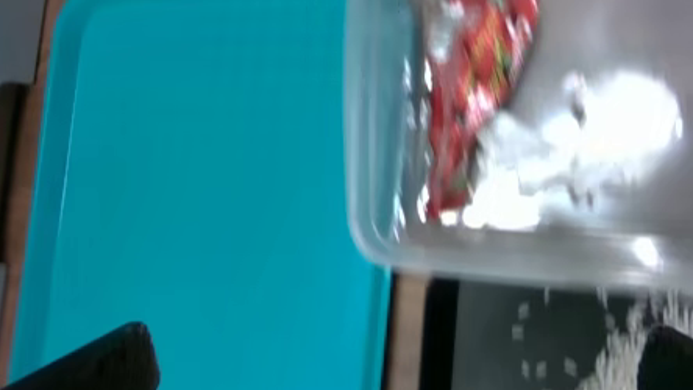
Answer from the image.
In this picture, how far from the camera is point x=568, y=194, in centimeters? Close to 27.1 cm.
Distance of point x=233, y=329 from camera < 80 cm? yep
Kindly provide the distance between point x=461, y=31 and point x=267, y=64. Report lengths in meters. Roughly 0.145 m in a straight line.
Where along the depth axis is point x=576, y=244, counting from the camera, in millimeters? Approximately 266 mm.
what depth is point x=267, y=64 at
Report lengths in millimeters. It's roughly 359 mm from the lens.
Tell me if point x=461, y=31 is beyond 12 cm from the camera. yep
